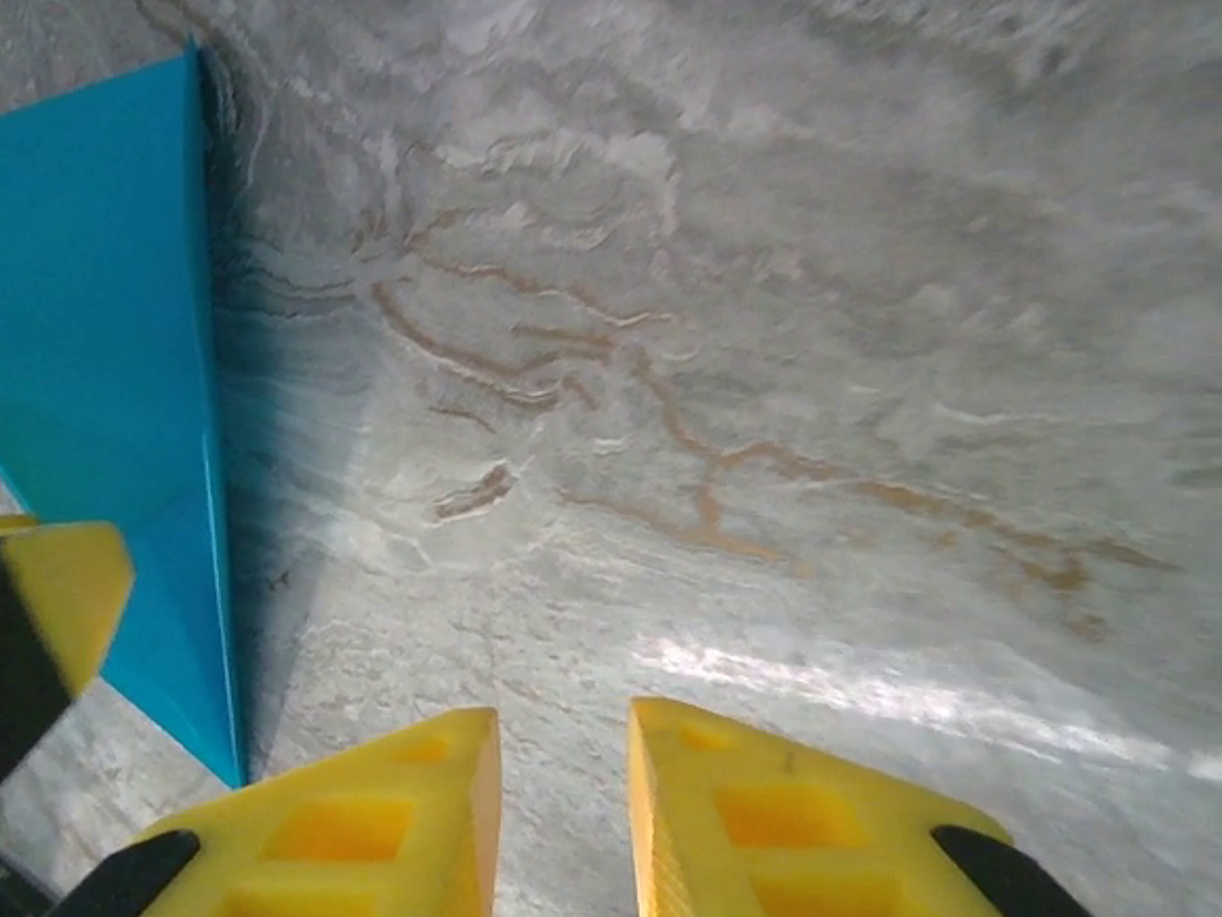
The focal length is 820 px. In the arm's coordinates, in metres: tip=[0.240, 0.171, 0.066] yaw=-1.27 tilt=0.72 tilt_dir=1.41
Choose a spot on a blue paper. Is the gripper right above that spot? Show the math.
Blue paper: at (45, 272)
Where the gripper would land: (761, 610)
Offset right in the image ≈ -0.171 m
Offset up in the image ≈ 0.062 m
Image right, in the arm's axes = (cos(yaw), sin(yaw)) = (cos(-1.27), sin(-1.27)) = (0.296, -0.955)
Image up, in the arm's axes = (-sin(yaw), cos(yaw)) = (0.955, 0.296)
Move = offset right * image right + offset up * image up = -0.171 * (0.296, -0.955) + 0.062 * (0.955, 0.296) = (0.009, 0.182) m
New position = tip + move = (0.240, 0.171) + (0.009, 0.182) = (0.249, 0.353) m
Distance to move = sqrt(0.009^2 + 0.182^2) = 0.182 m
Lined up (within 0.02 m)? 0.182 >= 0.02, so no
